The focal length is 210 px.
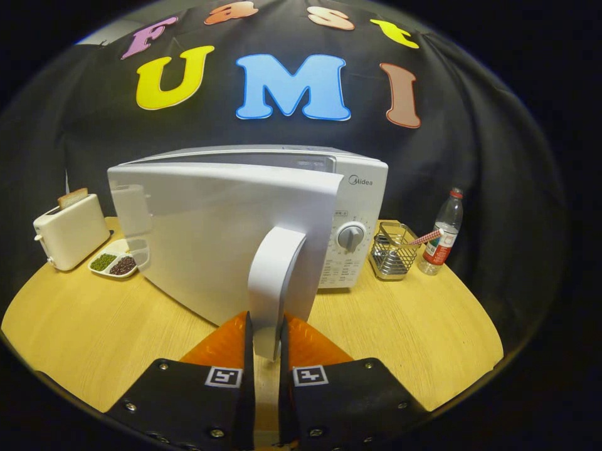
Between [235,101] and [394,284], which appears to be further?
[235,101]

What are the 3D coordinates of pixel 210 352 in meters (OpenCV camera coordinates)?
(-0.042, 0.073, 0.076)

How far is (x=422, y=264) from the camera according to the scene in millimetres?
395

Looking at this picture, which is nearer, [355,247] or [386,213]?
[355,247]

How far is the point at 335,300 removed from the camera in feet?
1.040

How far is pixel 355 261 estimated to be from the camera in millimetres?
300

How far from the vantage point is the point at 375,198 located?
24.8cm

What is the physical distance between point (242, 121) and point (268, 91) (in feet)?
0.456

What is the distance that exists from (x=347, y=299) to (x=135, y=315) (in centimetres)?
35.2

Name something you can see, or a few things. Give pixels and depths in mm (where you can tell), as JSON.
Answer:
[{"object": "water bottle", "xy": [447, 235]}, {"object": "pale wooden counter", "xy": [73, 326]}, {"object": "wire basket", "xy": [392, 252]}, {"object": "white toaster", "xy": [70, 230]}, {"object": "white microwave", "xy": [355, 207], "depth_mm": 251}]

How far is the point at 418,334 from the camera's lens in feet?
0.804

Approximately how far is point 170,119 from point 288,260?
2.288 feet

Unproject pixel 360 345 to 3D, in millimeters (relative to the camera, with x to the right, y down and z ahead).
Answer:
(91, 188, 232)

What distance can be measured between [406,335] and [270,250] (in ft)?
0.968

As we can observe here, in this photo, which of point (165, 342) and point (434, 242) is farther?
point (434, 242)

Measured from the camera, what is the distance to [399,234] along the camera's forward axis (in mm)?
426

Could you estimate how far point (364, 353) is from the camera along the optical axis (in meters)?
0.220

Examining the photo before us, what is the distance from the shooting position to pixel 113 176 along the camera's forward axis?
173 millimetres
